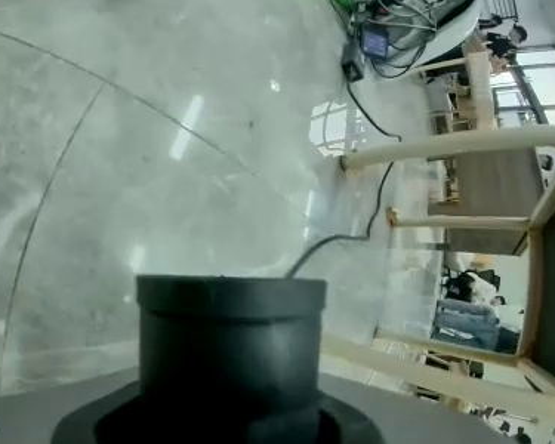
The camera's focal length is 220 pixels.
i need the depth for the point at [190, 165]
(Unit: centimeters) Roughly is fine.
Approx. 19 centimeters

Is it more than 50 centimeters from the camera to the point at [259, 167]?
Nope

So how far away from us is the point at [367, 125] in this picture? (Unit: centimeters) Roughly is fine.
Approx. 54 centimeters

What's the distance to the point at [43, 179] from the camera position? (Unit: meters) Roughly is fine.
Approx. 0.10 meters

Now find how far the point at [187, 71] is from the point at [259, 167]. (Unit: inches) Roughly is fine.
Approx. 5 inches

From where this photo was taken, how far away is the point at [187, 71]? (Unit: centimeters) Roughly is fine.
Approx. 19 centimeters

